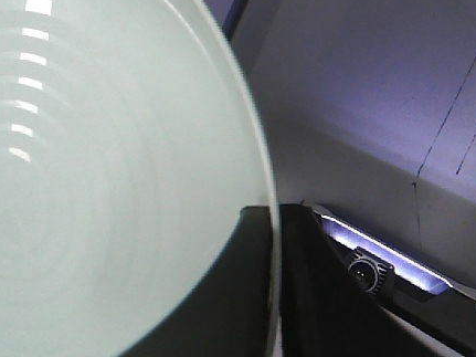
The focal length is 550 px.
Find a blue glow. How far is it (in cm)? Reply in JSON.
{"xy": [349, 237], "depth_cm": 103.8}
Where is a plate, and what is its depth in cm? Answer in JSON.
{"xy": [96, 155], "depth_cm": 15.5}
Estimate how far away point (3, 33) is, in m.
0.165
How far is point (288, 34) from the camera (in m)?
1.222
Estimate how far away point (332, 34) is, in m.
1.182
